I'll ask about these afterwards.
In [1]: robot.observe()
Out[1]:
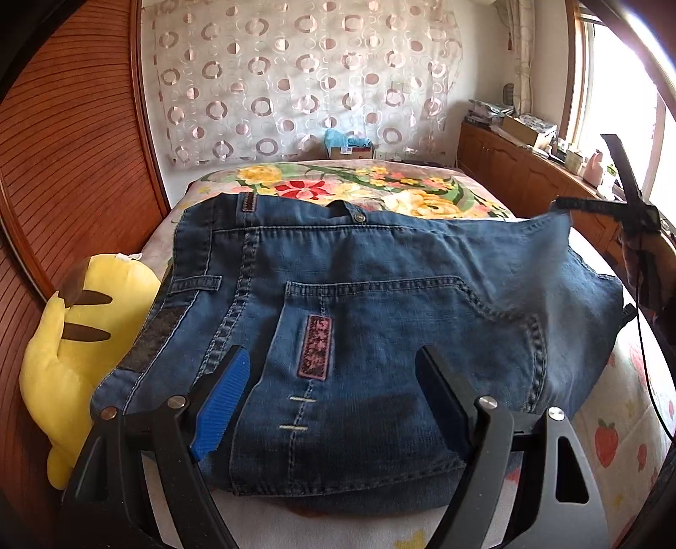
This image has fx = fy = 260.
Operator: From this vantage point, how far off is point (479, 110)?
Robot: 1.42 m
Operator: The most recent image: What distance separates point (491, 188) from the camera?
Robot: 1.55 m
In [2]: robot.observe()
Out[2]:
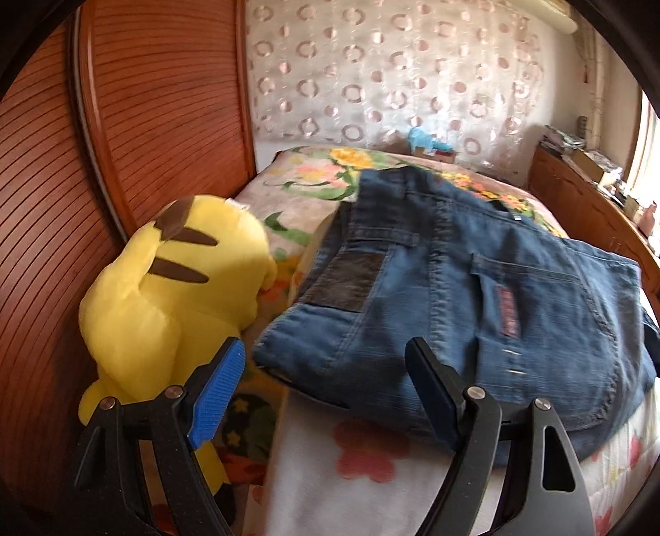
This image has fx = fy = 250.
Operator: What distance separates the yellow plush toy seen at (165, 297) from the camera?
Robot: 0.28 m
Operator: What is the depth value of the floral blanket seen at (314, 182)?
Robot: 0.81 m
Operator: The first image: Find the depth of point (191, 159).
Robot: 1.58 m
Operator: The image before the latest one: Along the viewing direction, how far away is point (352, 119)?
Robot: 1.60 m
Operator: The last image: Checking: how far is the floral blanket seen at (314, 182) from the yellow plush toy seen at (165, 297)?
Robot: 0.65 m
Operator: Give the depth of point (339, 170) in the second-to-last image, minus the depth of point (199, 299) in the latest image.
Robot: 0.79 m
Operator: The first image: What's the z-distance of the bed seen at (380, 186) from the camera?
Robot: 1.00 m
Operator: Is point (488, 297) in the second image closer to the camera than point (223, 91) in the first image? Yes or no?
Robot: yes
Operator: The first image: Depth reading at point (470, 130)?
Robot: 1.58 m
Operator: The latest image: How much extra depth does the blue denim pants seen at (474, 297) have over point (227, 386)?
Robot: 0.07 m
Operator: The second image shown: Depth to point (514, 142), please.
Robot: 1.35 m
